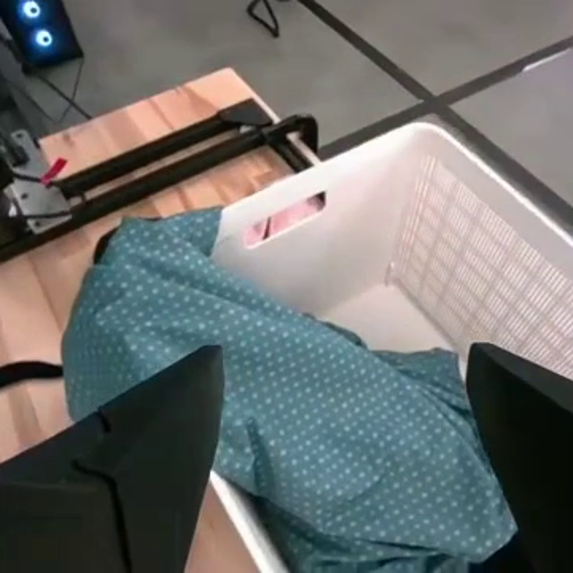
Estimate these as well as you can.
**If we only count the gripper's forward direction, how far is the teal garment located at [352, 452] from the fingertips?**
About 15.9 cm along the axis.

